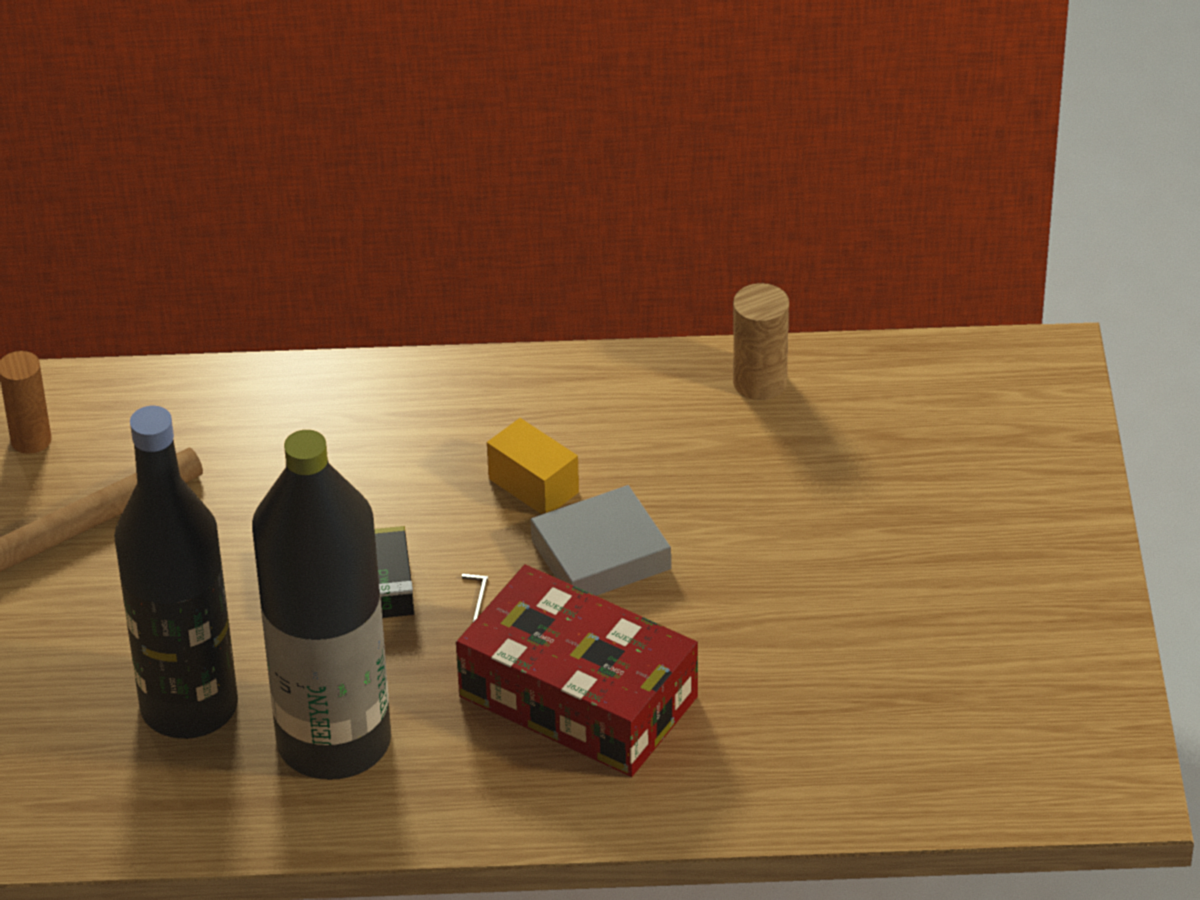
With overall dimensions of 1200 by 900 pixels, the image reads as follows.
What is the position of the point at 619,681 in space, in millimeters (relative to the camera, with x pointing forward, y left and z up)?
(2961, -15, -173)

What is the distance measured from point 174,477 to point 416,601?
0.32 m

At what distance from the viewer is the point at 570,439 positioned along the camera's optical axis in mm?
3238

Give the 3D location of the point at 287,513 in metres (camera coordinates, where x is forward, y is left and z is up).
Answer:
(2.811, 0.222, -0.045)

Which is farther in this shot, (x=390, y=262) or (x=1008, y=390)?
(x=390, y=262)

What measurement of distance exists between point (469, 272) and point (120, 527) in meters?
0.89

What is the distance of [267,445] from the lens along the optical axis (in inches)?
127.53

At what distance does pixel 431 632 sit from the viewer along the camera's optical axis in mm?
3087

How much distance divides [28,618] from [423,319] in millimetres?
763

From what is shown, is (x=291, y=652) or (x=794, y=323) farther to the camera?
(x=794, y=323)

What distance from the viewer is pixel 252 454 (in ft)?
10.60

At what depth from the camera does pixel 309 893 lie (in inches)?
115.37

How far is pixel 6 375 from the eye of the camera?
318.3 cm

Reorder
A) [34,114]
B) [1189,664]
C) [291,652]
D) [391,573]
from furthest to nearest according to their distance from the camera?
[1189,664] → [34,114] → [391,573] → [291,652]

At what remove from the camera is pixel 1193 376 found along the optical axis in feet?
14.69

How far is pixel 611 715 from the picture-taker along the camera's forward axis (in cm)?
294.1

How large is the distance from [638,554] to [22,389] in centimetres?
51.8

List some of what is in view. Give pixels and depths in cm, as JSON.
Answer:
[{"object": "cylinder", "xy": [760, 341], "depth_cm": 322.1}, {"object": "box", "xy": [601, 542], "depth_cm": 311.7}]
